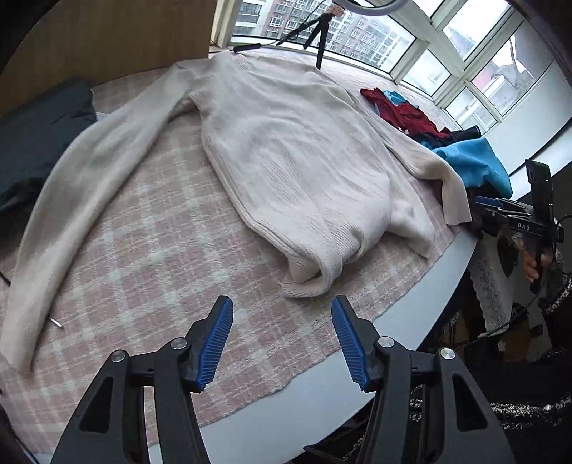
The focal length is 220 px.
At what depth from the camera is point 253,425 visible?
0.136 m

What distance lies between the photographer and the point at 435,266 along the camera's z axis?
28.8cm

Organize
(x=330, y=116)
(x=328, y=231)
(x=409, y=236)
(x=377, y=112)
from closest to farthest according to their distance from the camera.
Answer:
(x=328, y=231)
(x=409, y=236)
(x=330, y=116)
(x=377, y=112)

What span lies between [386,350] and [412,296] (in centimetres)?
22.3

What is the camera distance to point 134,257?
158 mm

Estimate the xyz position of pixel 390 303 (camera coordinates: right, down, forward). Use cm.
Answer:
(12.4, 7.2, 22.7)

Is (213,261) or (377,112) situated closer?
(213,261)

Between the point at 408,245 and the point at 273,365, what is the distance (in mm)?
239

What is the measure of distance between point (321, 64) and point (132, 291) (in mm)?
704

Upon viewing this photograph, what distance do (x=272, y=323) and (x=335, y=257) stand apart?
0.079m

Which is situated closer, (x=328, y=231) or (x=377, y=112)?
(x=328, y=231)

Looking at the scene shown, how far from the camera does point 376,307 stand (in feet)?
0.717

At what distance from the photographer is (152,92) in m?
0.235

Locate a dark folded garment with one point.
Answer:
(39, 132)

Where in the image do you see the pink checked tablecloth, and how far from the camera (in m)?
[150,250], 0.166 m

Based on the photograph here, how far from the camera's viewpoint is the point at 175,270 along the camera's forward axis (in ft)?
0.552

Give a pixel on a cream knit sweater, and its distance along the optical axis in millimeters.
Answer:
[292, 150], 267 millimeters

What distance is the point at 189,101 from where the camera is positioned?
0.249 metres

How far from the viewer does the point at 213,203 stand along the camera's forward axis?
20.4cm

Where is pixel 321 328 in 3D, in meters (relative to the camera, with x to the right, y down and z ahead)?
(0.035, 0.080, 0.190)
